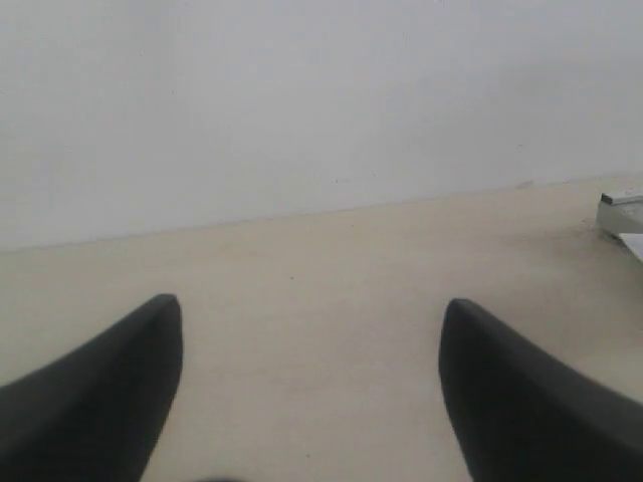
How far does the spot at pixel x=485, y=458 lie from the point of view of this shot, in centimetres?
9.6
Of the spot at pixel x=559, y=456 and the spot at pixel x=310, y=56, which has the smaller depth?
spot at pixel x=559, y=456
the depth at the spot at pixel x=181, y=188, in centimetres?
66.3
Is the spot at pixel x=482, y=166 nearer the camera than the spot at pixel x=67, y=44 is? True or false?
false
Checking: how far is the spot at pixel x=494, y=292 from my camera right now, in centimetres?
49.1
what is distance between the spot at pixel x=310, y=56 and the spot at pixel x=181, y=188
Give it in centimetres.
24.6
